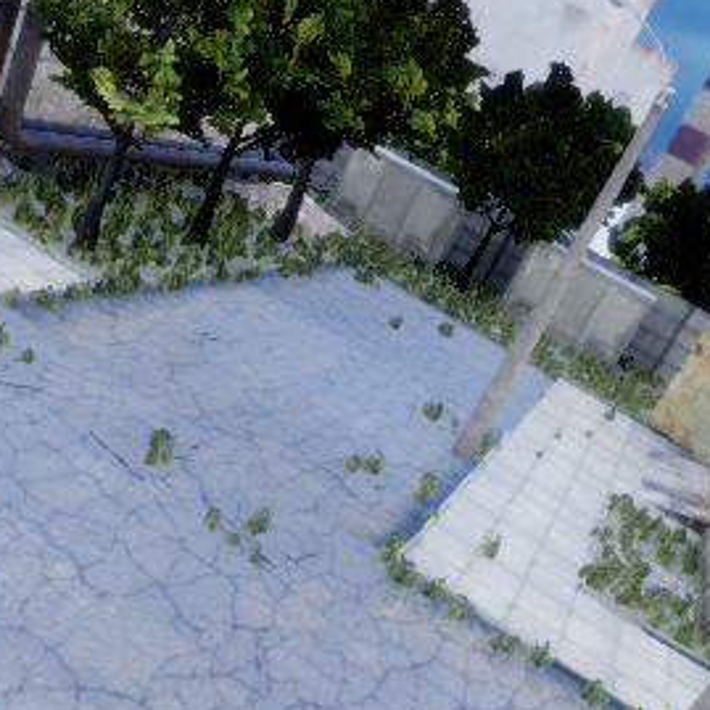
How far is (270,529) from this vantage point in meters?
13.3

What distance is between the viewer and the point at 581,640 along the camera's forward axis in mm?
14404

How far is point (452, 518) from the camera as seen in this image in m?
16.5

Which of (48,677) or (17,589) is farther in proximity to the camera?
(17,589)

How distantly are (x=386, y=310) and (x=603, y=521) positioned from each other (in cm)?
1142

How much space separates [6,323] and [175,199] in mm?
13419

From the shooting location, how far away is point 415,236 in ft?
121

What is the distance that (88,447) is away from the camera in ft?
43.5

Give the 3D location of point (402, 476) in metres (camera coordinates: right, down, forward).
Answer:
(1.01, 2.56, 17.23)

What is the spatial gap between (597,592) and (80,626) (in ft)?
33.4

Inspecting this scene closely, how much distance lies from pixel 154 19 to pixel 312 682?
53.4ft

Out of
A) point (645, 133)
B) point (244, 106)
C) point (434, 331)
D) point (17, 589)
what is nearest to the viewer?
point (17, 589)

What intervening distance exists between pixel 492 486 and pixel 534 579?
11.1 ft

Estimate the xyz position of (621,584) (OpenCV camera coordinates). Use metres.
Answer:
(5.55, 4.81, 17.01)

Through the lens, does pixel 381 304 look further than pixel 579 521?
Yes

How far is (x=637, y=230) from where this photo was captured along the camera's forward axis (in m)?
44.4

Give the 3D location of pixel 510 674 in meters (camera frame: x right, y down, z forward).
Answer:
(2.41, 4.93, 12.56)

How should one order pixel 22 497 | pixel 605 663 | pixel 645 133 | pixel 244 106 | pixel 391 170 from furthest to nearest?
pixel 391 170 → pixel 244 106 → pixel 645 133 → pixel 605 663 → pixel 22 497

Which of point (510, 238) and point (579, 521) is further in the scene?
point (510, 238)

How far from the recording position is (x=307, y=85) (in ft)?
71.8

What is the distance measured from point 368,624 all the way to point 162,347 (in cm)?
814

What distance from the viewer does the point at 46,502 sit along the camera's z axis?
11.6 m

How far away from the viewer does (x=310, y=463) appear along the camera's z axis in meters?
16.0
